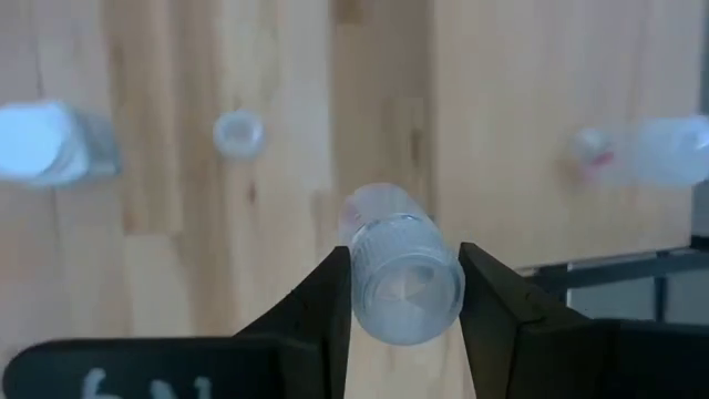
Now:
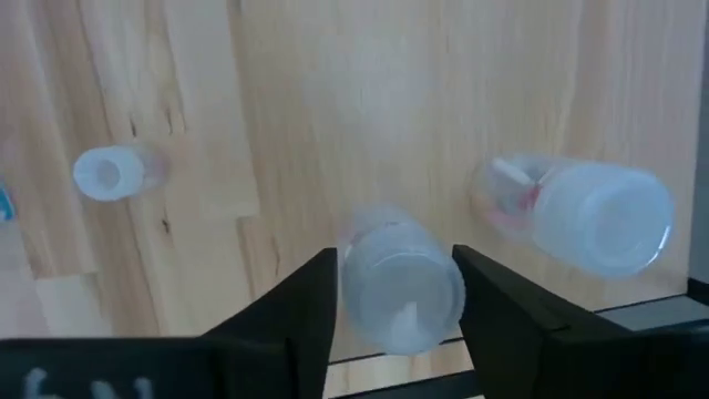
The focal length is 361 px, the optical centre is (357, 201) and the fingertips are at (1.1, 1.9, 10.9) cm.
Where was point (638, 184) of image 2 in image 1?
[698, 131]
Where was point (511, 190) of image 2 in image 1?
[591, 154]
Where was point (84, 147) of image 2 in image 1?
[191, 116]
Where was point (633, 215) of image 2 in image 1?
[696, 149]
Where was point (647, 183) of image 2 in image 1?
[703, 130]
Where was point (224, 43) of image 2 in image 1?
[320, 44]
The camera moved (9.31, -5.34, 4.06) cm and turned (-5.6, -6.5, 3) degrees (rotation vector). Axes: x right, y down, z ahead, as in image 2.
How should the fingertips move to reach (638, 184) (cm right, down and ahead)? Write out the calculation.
In image 1: (698, 131)
Lens distortion: small
Without the rotation = (698, 131) rotated by (5.6, 6.5, -3) degrees = (791, 60)
Shift in x = 791 − 638 = 153 px
Pixels from centre = 791 − 357 = 434 px
Depth = (focal length × move right − pixels from centre × move ahead) ÷ shift = (361 × 9.31 − 434 × 4.06) ÷ 153 = (3360.91 − 1762.04) ÷ 153 = 1598.87 ÷ 153 = 10.5 cm
Right of the camera = (x − centre x) × depth ÷ focal length = (638 − 357) × 10.5 ÷ 361 = 8.2 cm
Down from the camera = (y − centre y) × depth ÷ focal length = (184 − 201) × 10.5 ÷ 361 = -0.5 cm
Offset = (right, down, depth) − fingertips = (8.2, -0.5, 10.5) − (1.1, 1.9, 10.9) = (7.1, -2.4, -0.4) cm
Between the fingers? no
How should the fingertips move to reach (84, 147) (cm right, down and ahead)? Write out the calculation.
In image 1: (191, 116)
Lens distortion: small
Without the rotation = (191, 116) rotated by (5.6, 6.5, -3) degrees = (230, 90)
Shift in x = 230 − 84 = 146 px
Pixels from centre = 230 − 357 = -127 px
Depth = (focal length × move right − pixels from centre × move ahead) ÷ shift = (361 × 9.31 − (-127) × 4.06) ÷ 146 = (3360.91 − (-515.62)) ÷ 146 = 3876.53 ÷ 146 = 26.6 cm
Right of the camera ≈ -20.4 cm
Down from the camera ≈ -4.0 cm
Offset = (right, down, depth) − fingertips = (-20.4, -4.0, 26.6) − (1.1, 1.9, 10.9) = (-21.5, -5.9, 15.7) cm
Between the fingers? no
